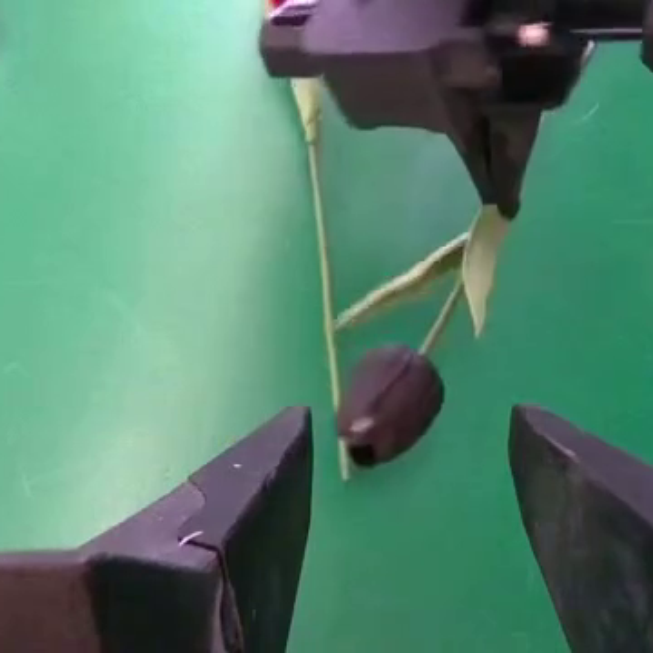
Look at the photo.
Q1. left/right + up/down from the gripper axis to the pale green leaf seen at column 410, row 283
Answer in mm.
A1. 17 mm right, then 27 mm down

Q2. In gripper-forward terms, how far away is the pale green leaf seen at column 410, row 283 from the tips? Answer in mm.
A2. around 206 mm

